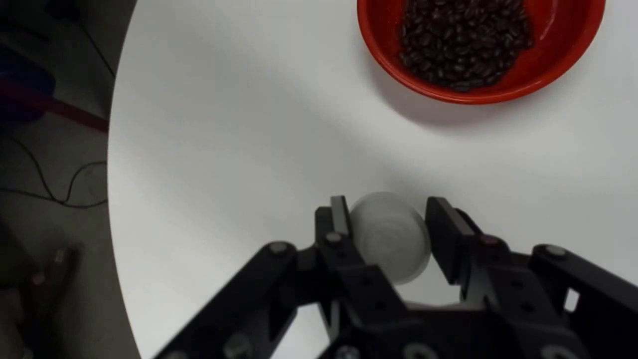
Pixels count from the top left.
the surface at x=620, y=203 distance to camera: 271mm.
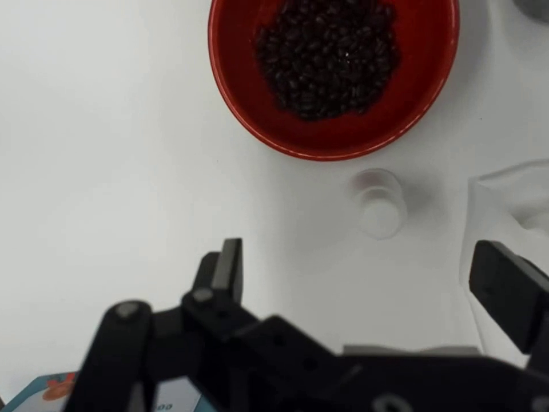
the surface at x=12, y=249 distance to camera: 410mm.
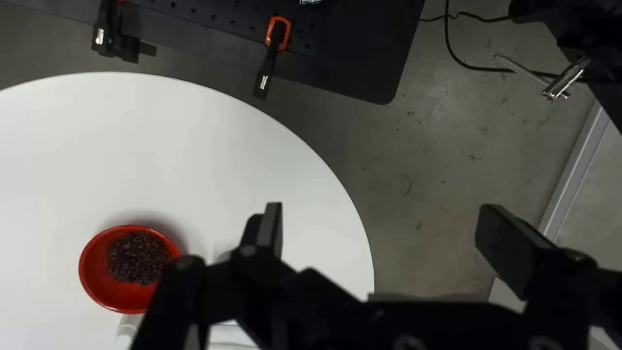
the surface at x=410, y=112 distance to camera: 1509mm.
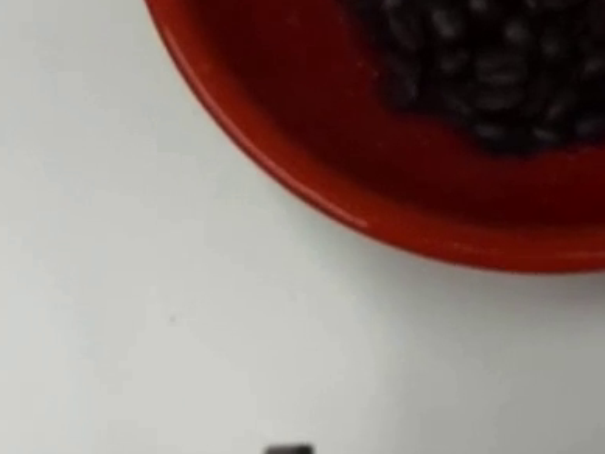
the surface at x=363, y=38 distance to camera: 250mm.
